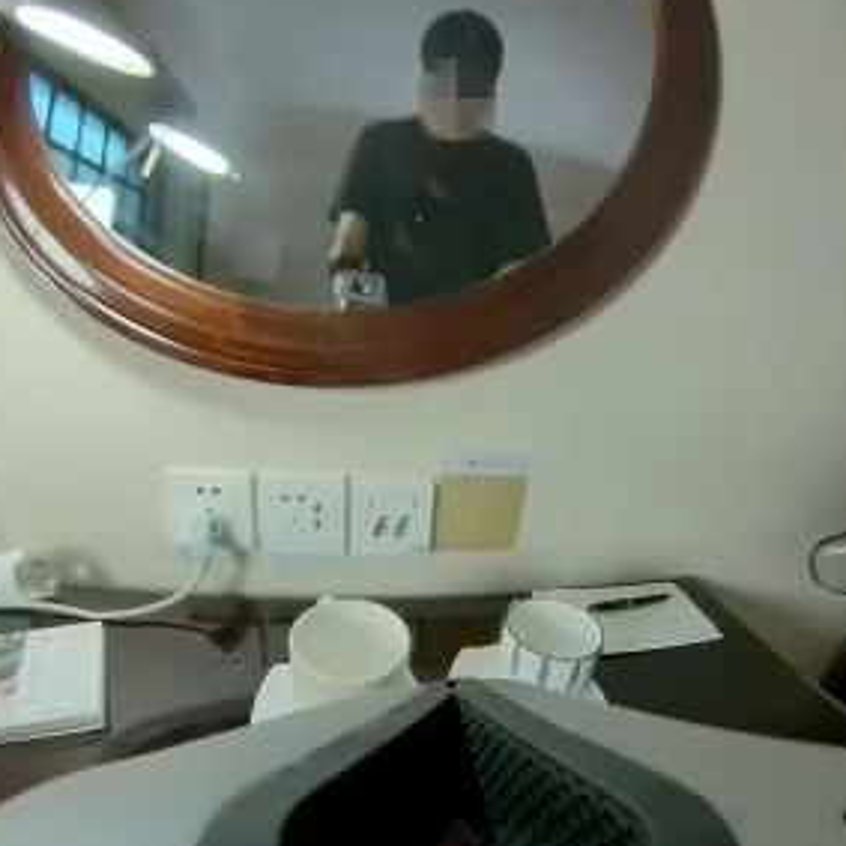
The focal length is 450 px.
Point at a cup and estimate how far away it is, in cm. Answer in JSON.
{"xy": [551, 644], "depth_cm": 32.2}
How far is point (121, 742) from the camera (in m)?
0.261
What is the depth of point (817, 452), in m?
0.610
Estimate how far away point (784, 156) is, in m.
0.448
